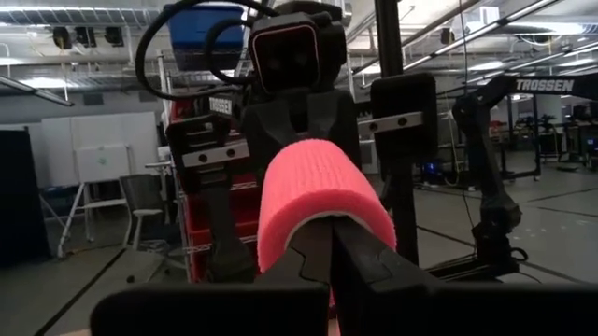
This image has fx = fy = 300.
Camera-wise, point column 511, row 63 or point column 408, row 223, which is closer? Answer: point column 408, row 223
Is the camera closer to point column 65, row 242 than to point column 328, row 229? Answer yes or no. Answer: No.
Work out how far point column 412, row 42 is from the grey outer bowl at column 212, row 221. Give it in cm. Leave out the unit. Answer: No grey outer bowl in view.
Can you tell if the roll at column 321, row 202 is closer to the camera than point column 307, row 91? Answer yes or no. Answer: Yes.
